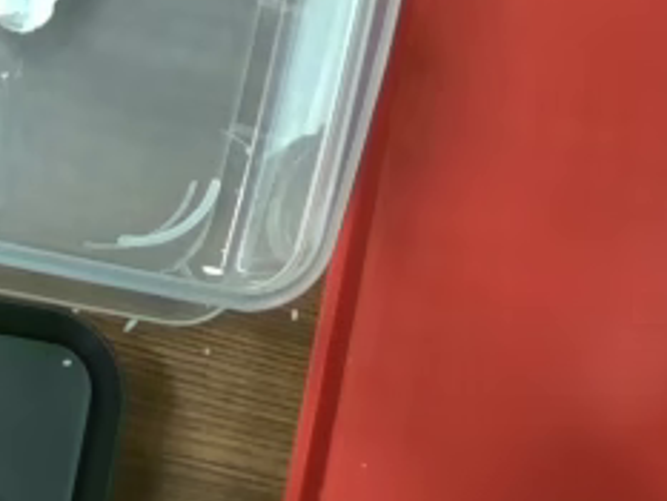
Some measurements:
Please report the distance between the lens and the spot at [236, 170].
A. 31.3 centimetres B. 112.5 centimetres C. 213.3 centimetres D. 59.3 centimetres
A. 31.3 centimetres
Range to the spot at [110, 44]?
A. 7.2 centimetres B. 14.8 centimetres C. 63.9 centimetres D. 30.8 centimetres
D. 30.8 centimetres
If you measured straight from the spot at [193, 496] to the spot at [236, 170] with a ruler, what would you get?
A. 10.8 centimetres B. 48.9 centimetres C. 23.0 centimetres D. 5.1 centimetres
A. 10.8 centimetres
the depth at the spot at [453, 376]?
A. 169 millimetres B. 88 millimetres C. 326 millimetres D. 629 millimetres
C. 326 millimetres
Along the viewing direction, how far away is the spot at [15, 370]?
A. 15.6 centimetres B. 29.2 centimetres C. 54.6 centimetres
B. 29.2 centimetres
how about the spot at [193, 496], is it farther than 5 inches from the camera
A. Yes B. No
A. Yes
